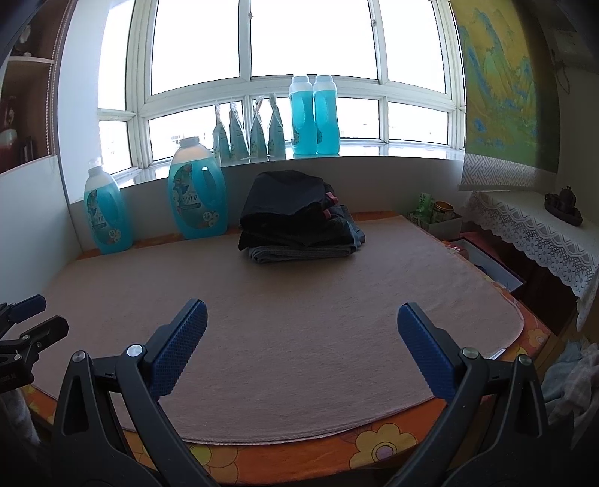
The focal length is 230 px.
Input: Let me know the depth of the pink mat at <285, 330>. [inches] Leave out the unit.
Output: 11.8
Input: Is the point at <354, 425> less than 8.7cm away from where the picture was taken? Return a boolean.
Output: false
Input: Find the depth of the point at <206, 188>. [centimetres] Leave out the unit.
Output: 57.4
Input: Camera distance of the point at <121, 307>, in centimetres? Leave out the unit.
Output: 32.4
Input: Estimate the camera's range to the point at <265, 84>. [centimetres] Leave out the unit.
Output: 114.6
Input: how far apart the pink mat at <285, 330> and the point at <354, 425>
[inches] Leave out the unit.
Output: 6.5
